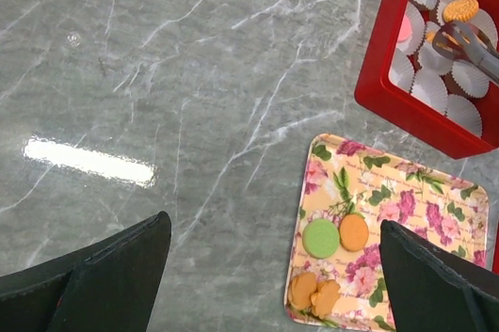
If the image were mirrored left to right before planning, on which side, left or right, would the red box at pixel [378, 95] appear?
left

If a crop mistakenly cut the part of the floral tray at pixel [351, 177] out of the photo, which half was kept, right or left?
left

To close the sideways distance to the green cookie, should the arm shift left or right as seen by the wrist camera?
right

